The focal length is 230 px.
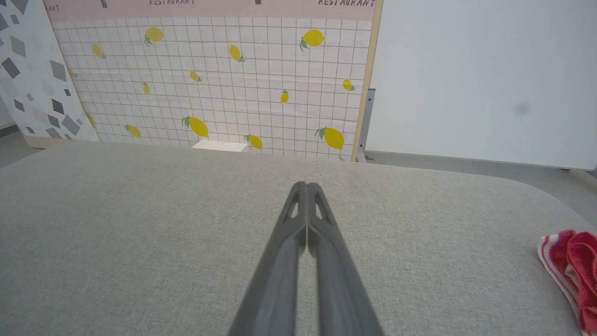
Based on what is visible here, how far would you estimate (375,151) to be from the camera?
39.74 inches

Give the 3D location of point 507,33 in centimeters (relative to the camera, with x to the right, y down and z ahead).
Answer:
(70.2, -44.8, 72.0)

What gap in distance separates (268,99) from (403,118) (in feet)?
1.783

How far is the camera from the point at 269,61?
0.738 m

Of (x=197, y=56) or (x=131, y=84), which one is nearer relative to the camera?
(x=197, y=56)

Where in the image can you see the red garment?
(571,271)

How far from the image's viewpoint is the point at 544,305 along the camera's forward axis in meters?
0.202

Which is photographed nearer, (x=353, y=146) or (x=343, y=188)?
(x=343, y=188)

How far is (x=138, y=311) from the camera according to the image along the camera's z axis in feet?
0.608

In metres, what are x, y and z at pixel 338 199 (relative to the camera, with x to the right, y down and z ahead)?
(0.059, 0.046, 0.322)

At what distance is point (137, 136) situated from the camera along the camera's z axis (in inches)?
38.68

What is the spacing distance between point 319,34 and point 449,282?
2.259 ft

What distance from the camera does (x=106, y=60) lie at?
825 millimetres

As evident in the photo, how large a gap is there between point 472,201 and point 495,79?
744mm

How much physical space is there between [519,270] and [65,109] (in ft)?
4.950

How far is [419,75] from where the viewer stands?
2.722 feet

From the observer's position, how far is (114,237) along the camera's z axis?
9.57 inches

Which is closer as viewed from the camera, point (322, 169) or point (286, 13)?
point (322, 169)
